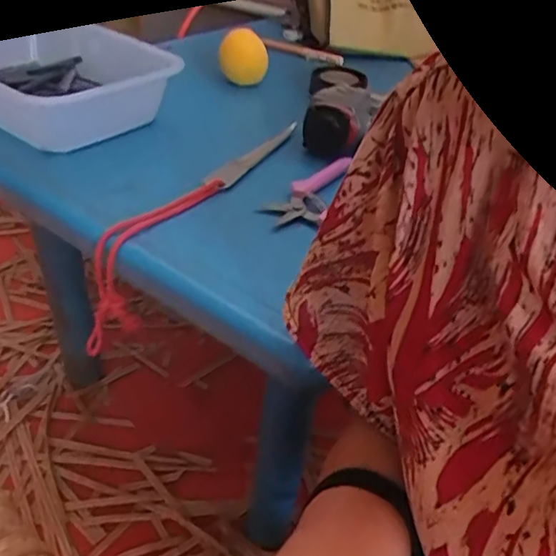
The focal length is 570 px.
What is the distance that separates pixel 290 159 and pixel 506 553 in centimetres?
49.4

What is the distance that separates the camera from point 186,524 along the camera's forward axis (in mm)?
814

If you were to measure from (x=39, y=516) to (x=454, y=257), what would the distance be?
780mm

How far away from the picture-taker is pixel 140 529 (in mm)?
808

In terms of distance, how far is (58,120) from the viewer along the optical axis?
62.8 cm

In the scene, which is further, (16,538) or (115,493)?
(115,493)

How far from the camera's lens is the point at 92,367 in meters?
1.022

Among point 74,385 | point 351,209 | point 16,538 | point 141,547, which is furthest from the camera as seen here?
point 74,385

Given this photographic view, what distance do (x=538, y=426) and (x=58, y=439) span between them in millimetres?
875

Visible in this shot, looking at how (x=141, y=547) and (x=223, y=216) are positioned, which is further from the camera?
(x=141, y=547)

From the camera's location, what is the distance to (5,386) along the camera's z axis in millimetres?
1011

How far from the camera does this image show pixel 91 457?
2.983 ft

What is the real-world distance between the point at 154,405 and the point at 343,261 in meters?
0.762

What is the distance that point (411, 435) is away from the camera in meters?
0.269

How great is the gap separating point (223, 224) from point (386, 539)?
1.074 ft

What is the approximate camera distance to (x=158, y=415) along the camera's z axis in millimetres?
1002

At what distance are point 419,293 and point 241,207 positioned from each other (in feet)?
1.060

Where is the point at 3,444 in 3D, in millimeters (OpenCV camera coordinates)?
(-438, 266, 908)

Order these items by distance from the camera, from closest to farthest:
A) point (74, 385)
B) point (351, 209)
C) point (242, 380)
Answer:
point (351, 209) < point (74, 385) < point (242, 380)

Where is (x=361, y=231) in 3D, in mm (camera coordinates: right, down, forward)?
(47, -26, 320)

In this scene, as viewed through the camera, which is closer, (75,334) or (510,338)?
(510,338)

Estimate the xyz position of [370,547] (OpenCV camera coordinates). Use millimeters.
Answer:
(45, 131, 278)

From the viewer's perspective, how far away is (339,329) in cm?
35.5
